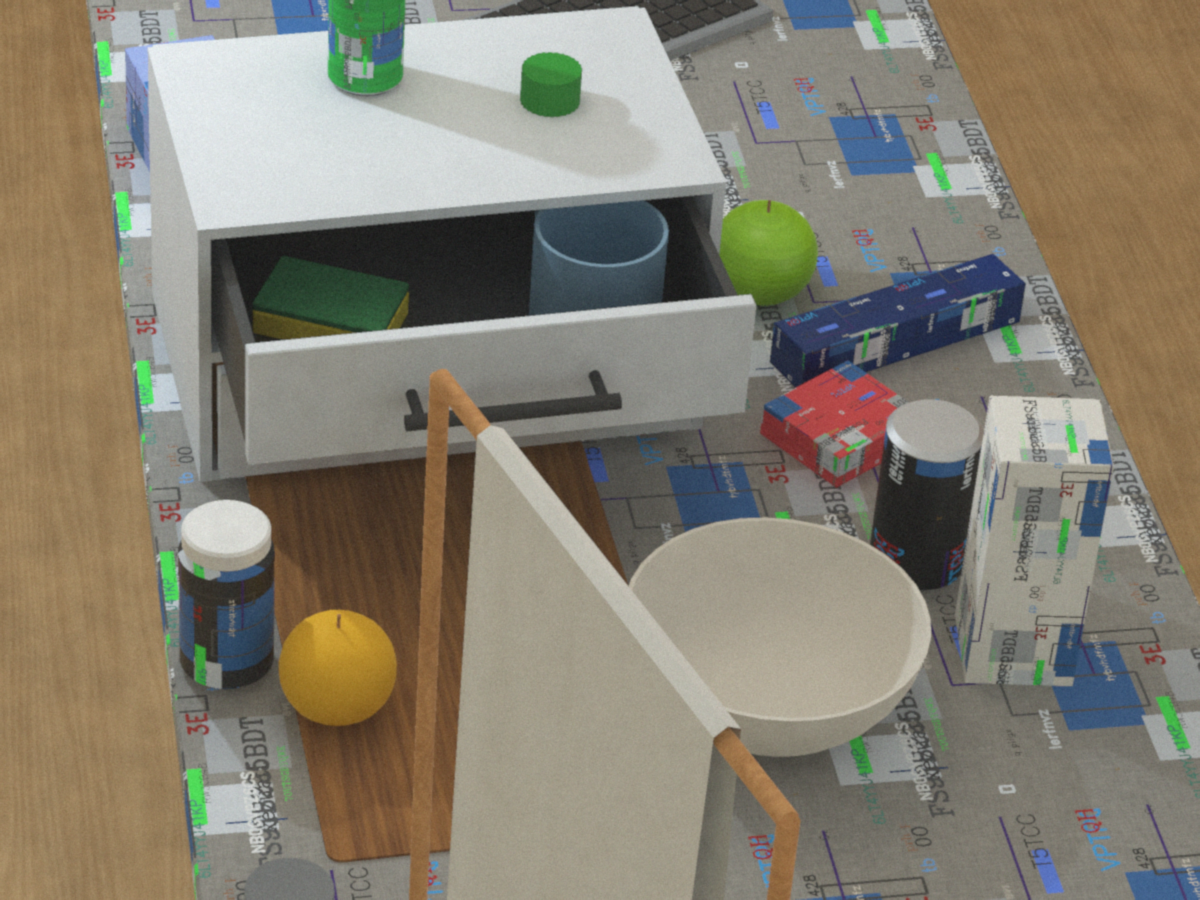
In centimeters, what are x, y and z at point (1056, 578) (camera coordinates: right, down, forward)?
(29.7, 8.3, 240.5)

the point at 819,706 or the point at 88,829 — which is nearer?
the point at 819,706

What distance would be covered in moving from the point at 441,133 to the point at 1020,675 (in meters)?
0.54

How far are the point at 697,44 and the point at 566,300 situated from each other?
603 mm

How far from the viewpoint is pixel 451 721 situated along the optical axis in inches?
94.44

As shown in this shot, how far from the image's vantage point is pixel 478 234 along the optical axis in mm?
2631

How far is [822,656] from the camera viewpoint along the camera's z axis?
8.064ft

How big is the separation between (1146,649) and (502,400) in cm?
46.9

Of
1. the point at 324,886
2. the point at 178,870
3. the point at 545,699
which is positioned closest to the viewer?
the point at 545,699

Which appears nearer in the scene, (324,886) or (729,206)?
(324,886)

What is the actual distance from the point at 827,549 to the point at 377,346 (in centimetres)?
33.3

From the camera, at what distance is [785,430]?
2632 millimetres

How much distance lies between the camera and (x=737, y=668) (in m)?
2.45

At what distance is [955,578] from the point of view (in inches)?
99.77

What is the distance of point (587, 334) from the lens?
2416mm

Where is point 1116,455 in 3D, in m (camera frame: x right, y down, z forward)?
(0.372, 0.004, 2.663)

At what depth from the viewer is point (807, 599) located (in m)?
2.47
